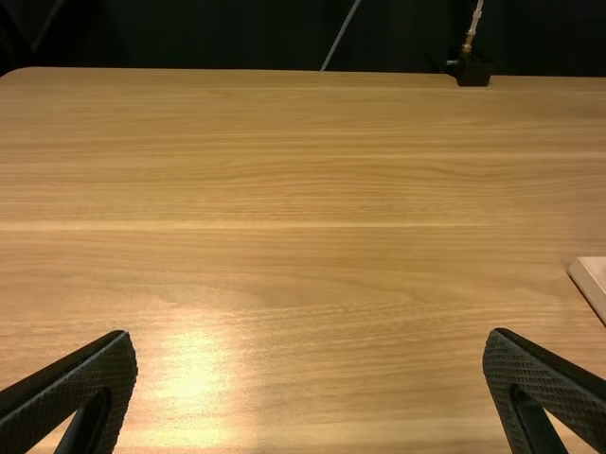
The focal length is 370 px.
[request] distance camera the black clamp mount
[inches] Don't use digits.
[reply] Twenty-one inches.
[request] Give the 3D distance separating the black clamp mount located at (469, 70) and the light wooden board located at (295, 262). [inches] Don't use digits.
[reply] Seventeen inches.
